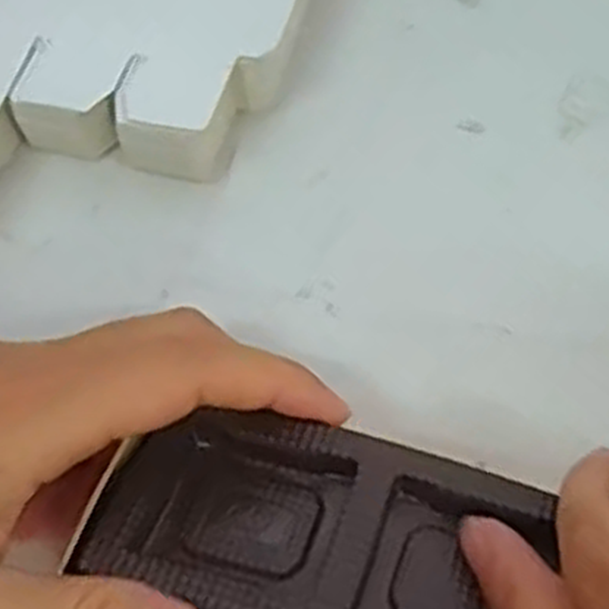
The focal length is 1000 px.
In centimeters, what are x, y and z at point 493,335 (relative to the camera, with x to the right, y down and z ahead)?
(5.4, 0.9, 28.4)

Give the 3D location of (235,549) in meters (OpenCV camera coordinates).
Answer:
(-0.015, 0.053, 0.223)

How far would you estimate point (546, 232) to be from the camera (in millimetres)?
296

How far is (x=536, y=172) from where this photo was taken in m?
0.30

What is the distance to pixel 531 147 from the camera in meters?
0.31

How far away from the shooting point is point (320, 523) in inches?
8.79

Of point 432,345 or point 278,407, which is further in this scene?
point 432,345

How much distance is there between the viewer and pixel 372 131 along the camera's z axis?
1.021 ft

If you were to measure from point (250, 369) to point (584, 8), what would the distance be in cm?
19.3

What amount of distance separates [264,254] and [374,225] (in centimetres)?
3.4

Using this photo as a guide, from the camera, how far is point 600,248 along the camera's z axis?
29.5 cm

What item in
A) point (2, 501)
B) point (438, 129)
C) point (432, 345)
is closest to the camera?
point (2, 501)

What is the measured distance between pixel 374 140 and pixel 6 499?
15.8 centimetres

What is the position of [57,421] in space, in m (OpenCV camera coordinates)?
(-0.050, 0.024, 0.210)

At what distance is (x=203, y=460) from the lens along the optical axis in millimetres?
239

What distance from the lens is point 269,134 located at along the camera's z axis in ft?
1.02

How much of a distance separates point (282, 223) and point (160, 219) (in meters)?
0.04

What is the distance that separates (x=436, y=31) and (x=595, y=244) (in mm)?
91

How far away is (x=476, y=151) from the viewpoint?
30.8cm

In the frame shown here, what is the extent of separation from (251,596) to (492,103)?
0.18 metres

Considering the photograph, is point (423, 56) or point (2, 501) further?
point (423, 56)

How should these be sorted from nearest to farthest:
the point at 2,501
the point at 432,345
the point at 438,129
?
the point at 2,501, the point at 432,345, the point at 438,129

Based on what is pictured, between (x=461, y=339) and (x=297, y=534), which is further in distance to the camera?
(x=461, y=339)
